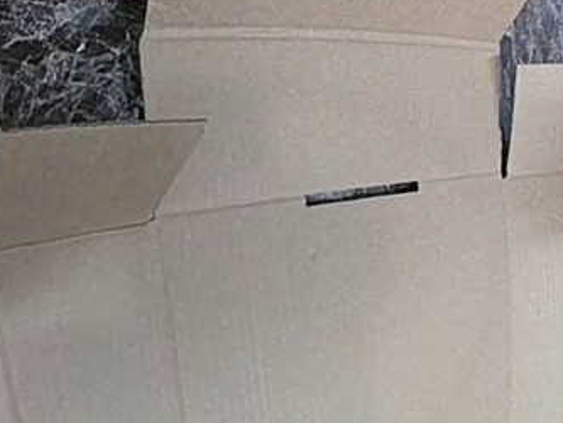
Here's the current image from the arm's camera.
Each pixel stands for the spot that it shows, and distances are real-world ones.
(1) Please give distance of pixel (499, 75) from pixel (372, 293). No need to be exact.
Solution: 5 inches
(2) If you measured straight from pixel (207, 110) to pixel (340, 256) with a ruler, what would you get? No need to be exact.
Solution: 3 inches
(3) Estimate the camera's range to pixel (183, 175). No need to be exact.
Solution: 8 inches
(4) Quick one: depth of pixel (2, 410)? No need to be exact.
Solution: 6 inches
(5) From the camera's point of view, is pixel (207, 110) more than 3 inches away? (yes/no)
Solution: yes
(6) Say whether pixel (372, 293) sits closer to the lens than pixel (259, 39) does. (yes/no)
Solution: no
